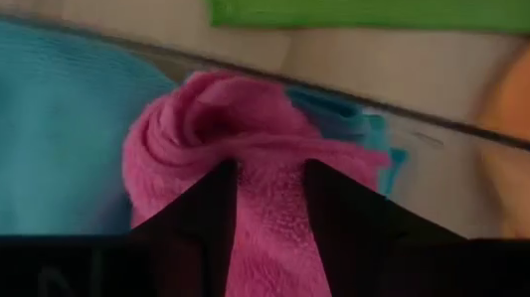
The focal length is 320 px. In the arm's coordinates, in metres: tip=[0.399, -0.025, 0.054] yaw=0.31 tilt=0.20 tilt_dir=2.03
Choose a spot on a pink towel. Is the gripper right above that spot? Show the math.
Pink towel: at (269, 237)
Spot straight below the gripper: (275, 169)
Gap right in the picture ≈ -0.003 m
Gap up in the picture ≈ -0.028 m
Picture right, in the arm's axes = (cos(yaw), sin(yaw)) = (cos(0.31), sin(0.31)) = (0.952, 0.305)
Picture up, in the arm's axes = (-sin(yaw), cos(yaw)) = (-0.305, 0.952)
Move = gap right × picture right + gap up × picture up = -0.003 × (0.952, 0.305) + (-0.028) × (-0.305, 0.952) = (0.006, -0.028) m
New position = tip + move = (0.399, -0.025) + (0.006, -0.028) = (0.405, -0.053) m
Distance to move = √(0.006² + (-0.028)²) = 0.029 m
Lined up (within 0.02 m)? 0.029 ≥ 0.02, so no
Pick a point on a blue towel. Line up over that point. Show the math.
Blue towel: at (26, 108)
Spot straight below the gripper: (275, 169)
Gap right in the picture ≈ -0.121 m
Gap up in the picture ≈ 0.019 m
Picture right, in the arm's axes = (cos(yaw), sin(yaw)) = (cos(0.31), sin(0.31)) = (0.952, 0.305)
Picture up, in the arm's axes = (-sin(yaw), cos(yaw)) = (-0.305, 0.952)
Move = gap right × picture right + gap up × picture up = -0.121 × (0.952, 0.305) + 0.019 × (-0.305, 0.952) = (-0.121, -0.019) m
New position = tip + move = (0.399, -0.025) + (-0.121, -0.019) = (0.278, -0.044) m
Distance to move = √((-0.121)² + (-0.019)²) = 0.122 m
Lined up already (within 0.02 m)? 0.122 ≥ 0.02, so no
